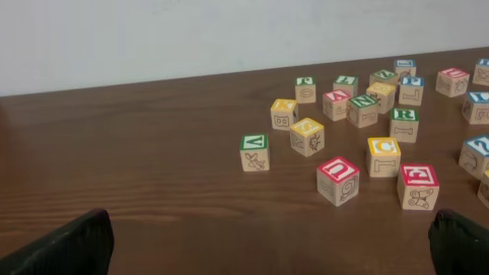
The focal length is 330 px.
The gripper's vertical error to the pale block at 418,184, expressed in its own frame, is 4.4 inches down.
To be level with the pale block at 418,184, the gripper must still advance 6.4 inches.
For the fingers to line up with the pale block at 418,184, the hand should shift 5.2 inches to the right.
